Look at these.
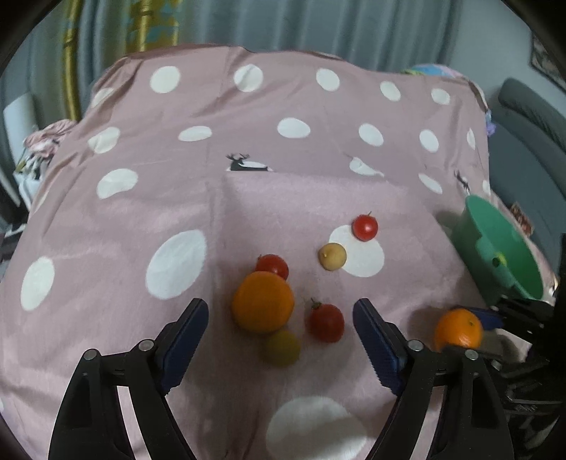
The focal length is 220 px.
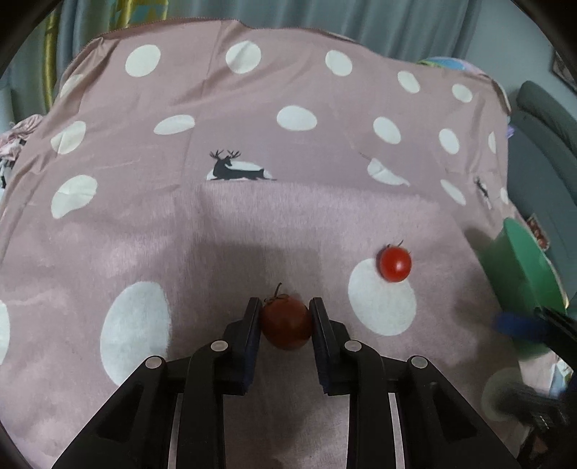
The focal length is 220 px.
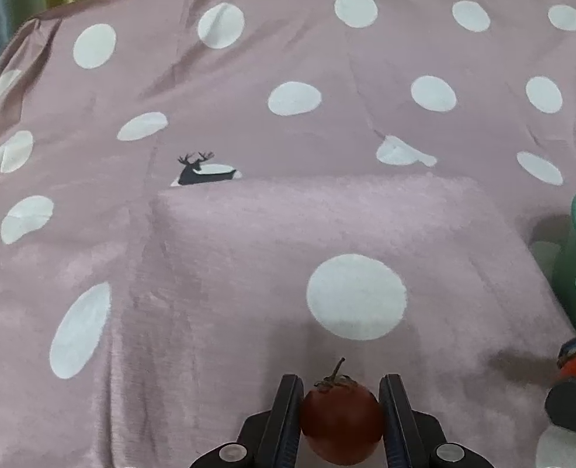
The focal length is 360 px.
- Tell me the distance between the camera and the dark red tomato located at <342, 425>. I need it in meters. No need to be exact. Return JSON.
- {"answer_m": 0.09}
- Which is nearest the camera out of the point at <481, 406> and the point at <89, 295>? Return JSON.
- {"answer": "point at <481, 406>"}
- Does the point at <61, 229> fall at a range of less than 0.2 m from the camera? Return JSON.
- {"answer": false}
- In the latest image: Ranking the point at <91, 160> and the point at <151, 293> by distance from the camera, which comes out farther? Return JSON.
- {"answer": "point at <91, 160>"}
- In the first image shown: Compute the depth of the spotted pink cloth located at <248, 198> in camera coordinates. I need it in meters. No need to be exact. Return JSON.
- {"answer_m": 0.24}
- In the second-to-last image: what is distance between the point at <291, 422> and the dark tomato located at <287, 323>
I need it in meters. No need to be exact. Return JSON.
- {"answer_m": 0.07}
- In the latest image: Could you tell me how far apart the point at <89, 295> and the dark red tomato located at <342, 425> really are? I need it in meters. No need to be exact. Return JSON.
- {"answer_m": 0.20}
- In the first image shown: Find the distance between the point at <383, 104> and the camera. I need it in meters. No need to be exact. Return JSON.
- {"answer_m": 0.46}
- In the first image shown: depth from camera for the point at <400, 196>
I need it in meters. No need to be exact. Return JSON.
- {"answer_m": 0.28}
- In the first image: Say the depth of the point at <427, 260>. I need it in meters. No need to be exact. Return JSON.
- {"answer_m": 0.22}
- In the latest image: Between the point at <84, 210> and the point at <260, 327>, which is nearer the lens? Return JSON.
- {"answer": "point at <260, 327>"}
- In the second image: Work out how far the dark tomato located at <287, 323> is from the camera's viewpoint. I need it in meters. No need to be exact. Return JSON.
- {"answer_m": 0.10}
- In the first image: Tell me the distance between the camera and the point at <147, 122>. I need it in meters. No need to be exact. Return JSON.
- {"answer_m": 0.35}
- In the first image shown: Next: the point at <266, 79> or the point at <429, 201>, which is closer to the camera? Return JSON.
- {"answer": "point at <429, 201>"}
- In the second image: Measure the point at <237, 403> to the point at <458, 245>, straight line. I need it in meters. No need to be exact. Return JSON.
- {"answer_m": 0.26}
